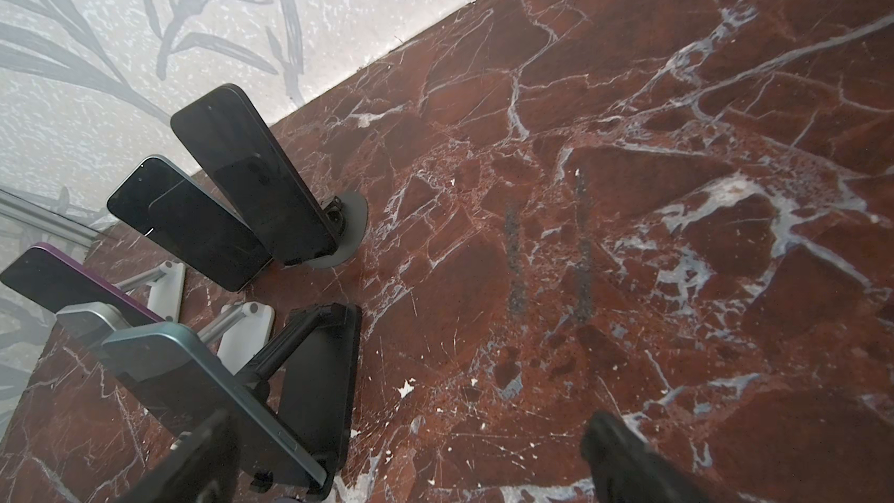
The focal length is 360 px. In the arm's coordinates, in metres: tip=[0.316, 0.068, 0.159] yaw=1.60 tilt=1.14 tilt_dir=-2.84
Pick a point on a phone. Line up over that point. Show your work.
Phone: at (161, 203)
Going straight down, the gripper lands at: (539, 455)
Offset right in the picture ≈ -0.282 m
Offset up in the picture ≈ 0.199 m
Picture right, in the arm's axes = (cos(yaw), sin(yaw)) = (cos(1.60), sin(1.60)) = (-0.029, 1.000)
Picture up, in the arm's axes = (-sin(yaw), cos(yaw)) = (-1.000, -0.029)
Move = offset right × picture right + offset up × picture up = -0.282 × (-0.029, 1.000) + 0.199 × (-1.000, -0.029) = (-0.191, -0.288) m
New position = tip + move = (0.316, 0.068) + (-0.191, -0.288) = (0.125, -0.220) m
Length of the move = √((-0.191)² + (-0.288)²) = 0.346 m
Already lined up (within 0.02 m)? 0.346 ≥ 0.02, so no
